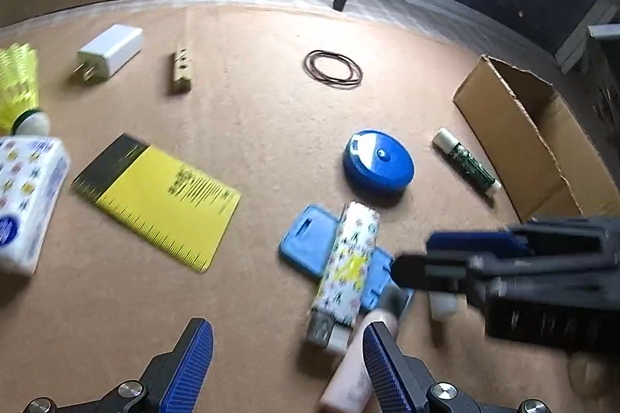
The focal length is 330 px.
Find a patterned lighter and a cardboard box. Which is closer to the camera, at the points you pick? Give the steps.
Patterned lighter: at (334, 309), depth ≈ 15.2 cm
Cardboard box: at (550, 170), depth ≈ 19.6 cm
Compare the depths: 15.2 < 19.6
Answer: patterned lighter
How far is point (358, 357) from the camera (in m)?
0.141
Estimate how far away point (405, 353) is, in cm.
16.6
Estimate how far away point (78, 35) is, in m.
0.224
